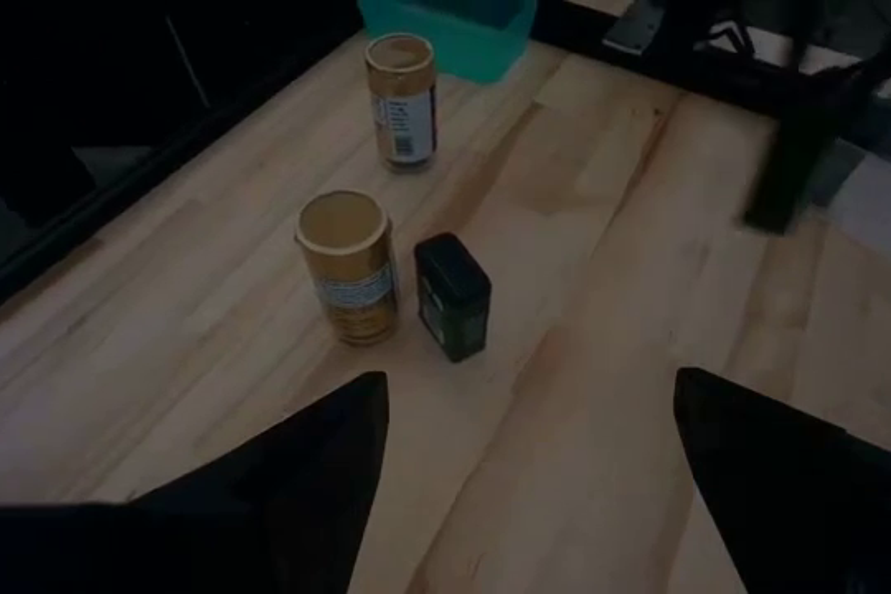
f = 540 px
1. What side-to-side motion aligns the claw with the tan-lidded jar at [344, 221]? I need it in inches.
left: 4.0 inches
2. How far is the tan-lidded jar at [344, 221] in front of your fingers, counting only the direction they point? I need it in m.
0.239 meters
